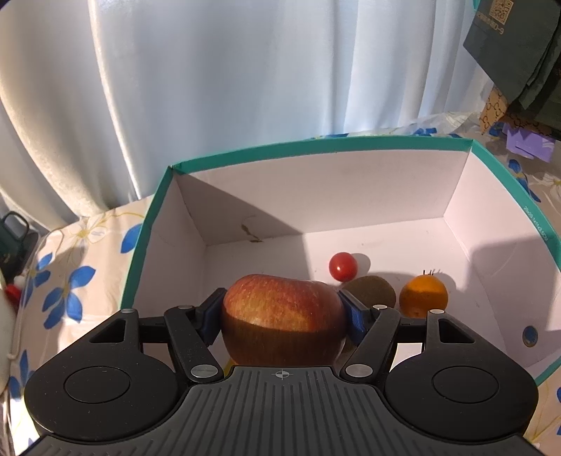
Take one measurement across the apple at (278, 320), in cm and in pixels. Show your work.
Actual size ≈ 5.3 cm
Endpoints: (221, 319), (346, 322)
Size in the image = √((346 - 221)² + (322 - 319)²) = 125 px
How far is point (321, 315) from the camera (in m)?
0.101
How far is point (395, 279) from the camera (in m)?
0.228
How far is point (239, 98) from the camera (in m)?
0.316
